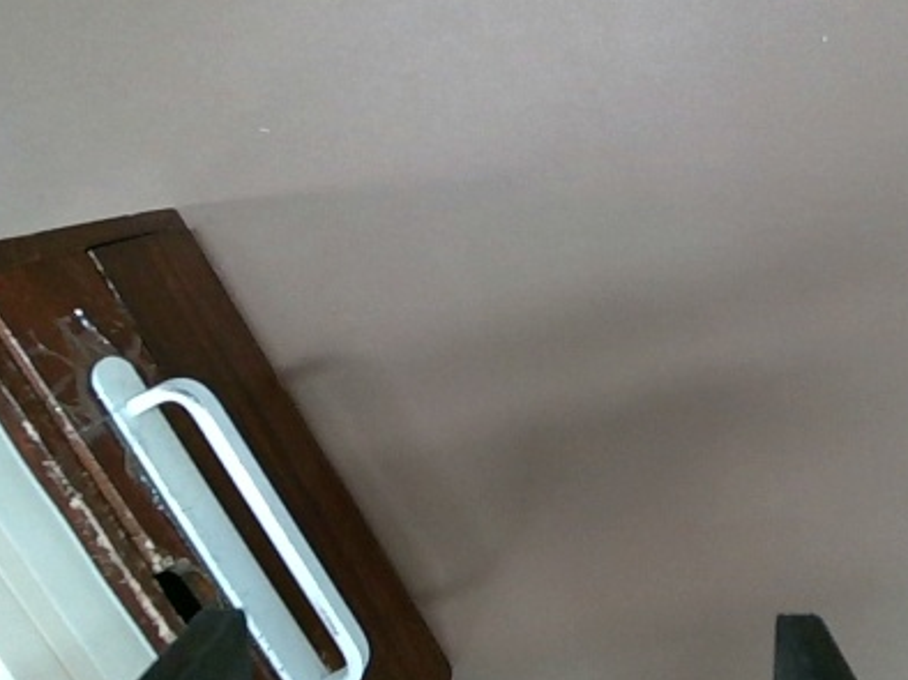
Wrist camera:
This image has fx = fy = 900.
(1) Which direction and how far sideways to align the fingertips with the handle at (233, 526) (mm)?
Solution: Left by 151 millimeters.
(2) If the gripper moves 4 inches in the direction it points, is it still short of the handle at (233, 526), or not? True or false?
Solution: True.
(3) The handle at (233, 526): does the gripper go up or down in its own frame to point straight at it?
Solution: Down.
